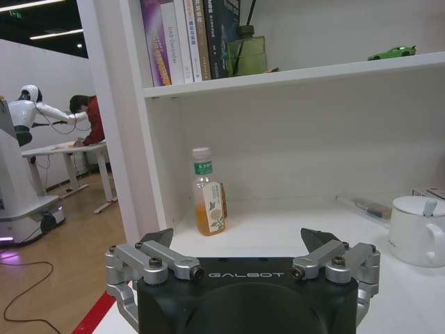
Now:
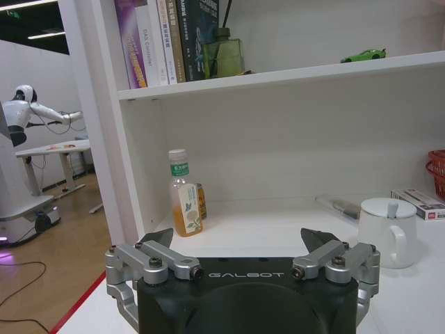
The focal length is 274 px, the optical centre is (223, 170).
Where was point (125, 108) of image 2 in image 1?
[149, 106]
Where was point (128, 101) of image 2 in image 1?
[152, 99]
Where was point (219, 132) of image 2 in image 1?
[238, 131]
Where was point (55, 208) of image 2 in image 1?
[60, 208]
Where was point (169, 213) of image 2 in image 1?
[188, 213]
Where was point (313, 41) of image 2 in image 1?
[335, 39]
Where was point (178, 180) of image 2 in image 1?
[201, 179]
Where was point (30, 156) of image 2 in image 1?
[34, 156]
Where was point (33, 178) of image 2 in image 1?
[37, 178]
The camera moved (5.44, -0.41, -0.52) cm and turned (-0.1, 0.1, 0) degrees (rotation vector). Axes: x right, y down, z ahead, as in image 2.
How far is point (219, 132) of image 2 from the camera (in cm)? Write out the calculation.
In image 1: (238, 131)
Lens distortion: small
With the camera's turn undone = (238, 131) rotated by (0.1, -0.1, 0) degrees = (238, 131)
Disparity in x = 238 - 219 = 19 px
Pixels from centre = 238 - 223 = 15 px
Depth = (focal length × move right - pixels from centre × move ahead) / disparity = (274 × 5.44 - 15 × (-0.52)) / 19 = (1490.56 - (-7.8)) / 19 = 1498.36 / 19 = 78.9 cm
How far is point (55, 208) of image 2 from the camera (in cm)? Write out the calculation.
In image 1: (60, 208)
Lens distortion: small
With the camera's turn undone = (60, 208) rotated by (0.1, -0.1, 0) degrees = (59, 208)
Disparity in x = 59 - 55 = 4 px, too small to triangulate
Estimated depth ≈ 286.0 cm
